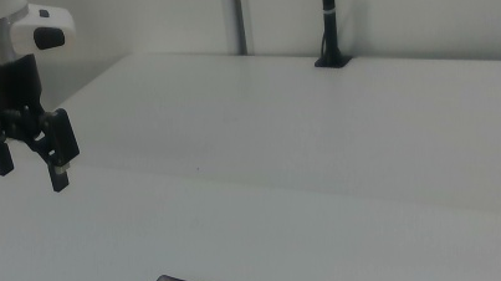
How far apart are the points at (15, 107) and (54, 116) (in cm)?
4.3
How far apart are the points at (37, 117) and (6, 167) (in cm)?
12.3
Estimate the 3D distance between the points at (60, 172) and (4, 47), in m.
0.161
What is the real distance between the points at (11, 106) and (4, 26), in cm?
9.1
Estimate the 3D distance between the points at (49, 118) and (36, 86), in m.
0.043
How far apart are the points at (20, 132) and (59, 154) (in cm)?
5.2
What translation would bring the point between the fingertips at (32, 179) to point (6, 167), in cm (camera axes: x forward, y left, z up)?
1.8, 3.6, 1.6
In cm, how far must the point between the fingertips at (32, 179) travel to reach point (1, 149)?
5.4
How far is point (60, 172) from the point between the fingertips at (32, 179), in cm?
6.3
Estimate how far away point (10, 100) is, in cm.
82.5
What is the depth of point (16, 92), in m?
0.824
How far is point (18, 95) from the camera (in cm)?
82.6
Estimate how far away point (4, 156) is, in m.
0.937
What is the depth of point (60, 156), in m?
0.851
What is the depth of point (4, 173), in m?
0.944
